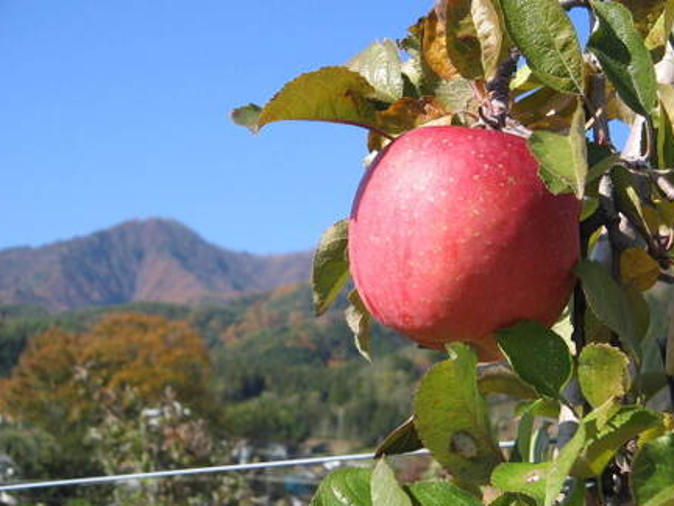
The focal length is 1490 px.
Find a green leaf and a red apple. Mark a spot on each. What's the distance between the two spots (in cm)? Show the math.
Green leaf: at (456, 417), depth ≈ 58.4 cm
Red apple: at (461, 236), depth ≈ 57.4 cm
Gap in the image plane ≈ 7.1 cm
Depth gap = 58.4 - 57.4 = 1.0 cm
Total distance = √(gap in the image plane² + depth gap²) = √(7.1² + 1.0²) = 7.2 cm
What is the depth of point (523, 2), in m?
0.57
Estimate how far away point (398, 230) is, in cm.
58.9
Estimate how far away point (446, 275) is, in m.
0.58
